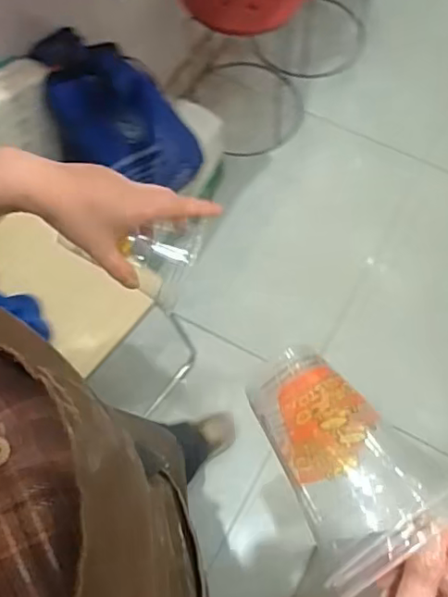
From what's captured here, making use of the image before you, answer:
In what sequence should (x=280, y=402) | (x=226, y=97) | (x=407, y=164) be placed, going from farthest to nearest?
1. (x=226, y=97)
2. (x=407, y=164)
3. (x=280, y=402)

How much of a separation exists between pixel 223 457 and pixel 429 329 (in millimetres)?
706

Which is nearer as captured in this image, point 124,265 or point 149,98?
point 124,265

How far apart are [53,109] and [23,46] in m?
0.15

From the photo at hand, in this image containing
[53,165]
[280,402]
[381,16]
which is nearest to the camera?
[280,402]

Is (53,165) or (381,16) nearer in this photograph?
(53,165)

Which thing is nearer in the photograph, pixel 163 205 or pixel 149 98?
pixel 163 205

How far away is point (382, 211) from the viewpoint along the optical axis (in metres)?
1.72

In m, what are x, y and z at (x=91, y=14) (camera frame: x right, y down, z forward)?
(-0.282, -0.602, 1.255)

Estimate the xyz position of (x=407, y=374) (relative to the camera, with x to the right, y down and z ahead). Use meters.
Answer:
(0.515, 0.214, 1.540)

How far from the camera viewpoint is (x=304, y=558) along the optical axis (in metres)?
1.28

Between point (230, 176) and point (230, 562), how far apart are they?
3.747ft

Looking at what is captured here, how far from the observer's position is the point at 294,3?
1.58 meters

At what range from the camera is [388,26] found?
2.08 m

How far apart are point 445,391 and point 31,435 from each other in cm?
143.7

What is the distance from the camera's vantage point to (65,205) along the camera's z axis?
1.432ft

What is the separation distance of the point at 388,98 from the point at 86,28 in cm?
113.1

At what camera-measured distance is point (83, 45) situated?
127.9 cm

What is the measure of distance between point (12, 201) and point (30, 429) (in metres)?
0.24

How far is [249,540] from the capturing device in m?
1.27

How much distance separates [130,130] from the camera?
4.028 ft

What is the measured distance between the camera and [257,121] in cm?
187.7

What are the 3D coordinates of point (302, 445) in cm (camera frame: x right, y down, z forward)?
(4.7, 8.9, 33.1)
